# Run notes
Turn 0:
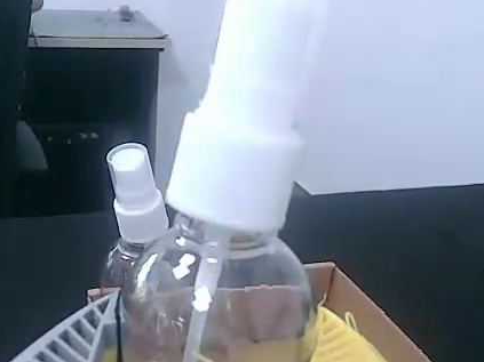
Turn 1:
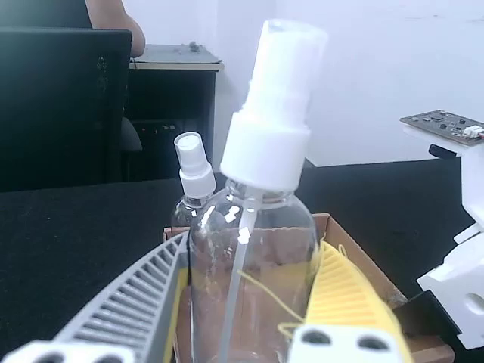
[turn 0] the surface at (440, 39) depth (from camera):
86.2 centimeters
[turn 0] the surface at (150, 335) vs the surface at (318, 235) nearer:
the surface at (150, 335)
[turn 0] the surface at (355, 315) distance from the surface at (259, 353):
22.3 centimeters
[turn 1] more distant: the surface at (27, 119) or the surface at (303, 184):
the surface at (27, 119)
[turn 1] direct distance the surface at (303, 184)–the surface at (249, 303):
39.0 centimeters
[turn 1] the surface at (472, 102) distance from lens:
65.4 centimeters
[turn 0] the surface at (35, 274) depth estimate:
36.0 centimeters
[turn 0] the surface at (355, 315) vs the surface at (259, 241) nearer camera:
the surface at (259, 241)
